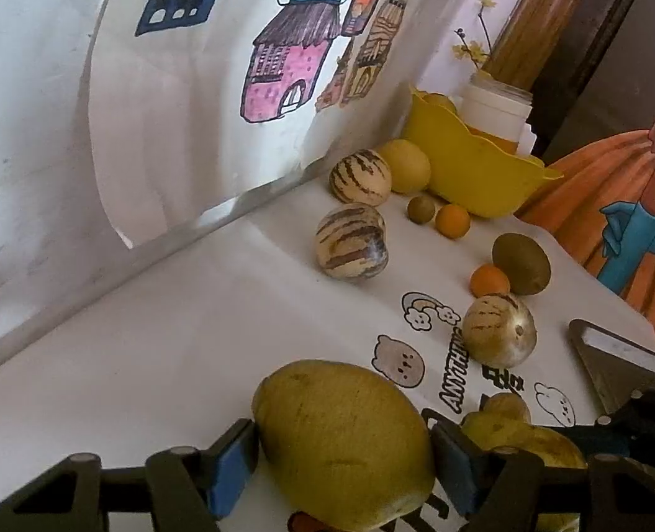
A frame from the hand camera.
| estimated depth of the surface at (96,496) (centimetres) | 7.3 |
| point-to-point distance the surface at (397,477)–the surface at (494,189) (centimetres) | 42.9 |
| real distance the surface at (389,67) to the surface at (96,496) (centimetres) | 42.6 |
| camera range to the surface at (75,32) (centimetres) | 10.7 |
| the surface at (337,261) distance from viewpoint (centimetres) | 27.2 |
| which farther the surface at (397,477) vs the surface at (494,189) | surface at (494,189) |
